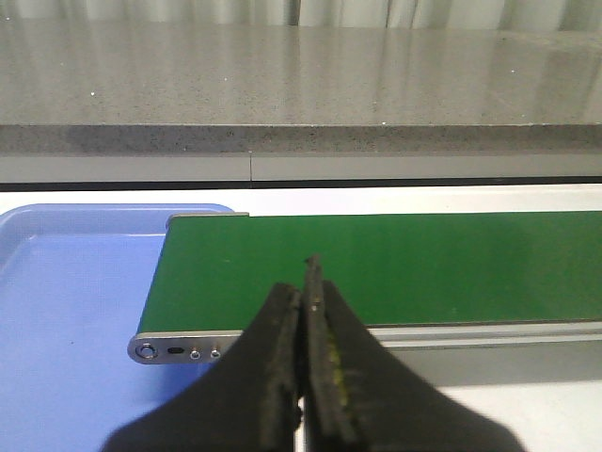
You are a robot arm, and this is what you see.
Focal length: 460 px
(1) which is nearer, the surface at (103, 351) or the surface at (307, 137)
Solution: the surface at (103, 351)
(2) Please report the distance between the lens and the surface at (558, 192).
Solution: around 63.4 centimetres
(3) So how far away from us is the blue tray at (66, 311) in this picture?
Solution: around 42.7 centimetres
